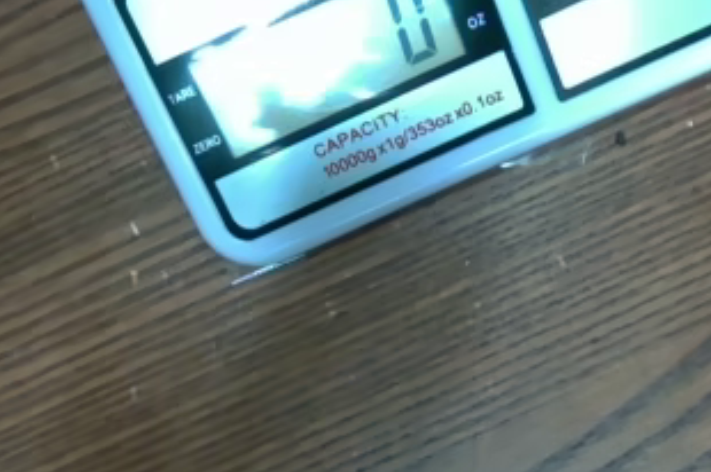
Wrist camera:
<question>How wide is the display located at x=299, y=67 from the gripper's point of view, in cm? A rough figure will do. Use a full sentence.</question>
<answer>The span of the display located at x=299, y=67 from edge to edge is 2 cm.</answer>
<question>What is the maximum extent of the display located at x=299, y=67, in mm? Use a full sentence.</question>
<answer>The estimate for the length of the display located at x=299, y=67 is 52 mm.</answer>
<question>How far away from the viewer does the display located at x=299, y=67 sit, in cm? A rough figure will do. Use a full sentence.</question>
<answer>Along the camera's viewing axis, the display located at x=299, y=67 is 15 cm out.</answer>
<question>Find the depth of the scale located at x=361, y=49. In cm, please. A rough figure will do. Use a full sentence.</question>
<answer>The scale located at x=361, y=49 has a depth from the camera of 15 cm.</answer>
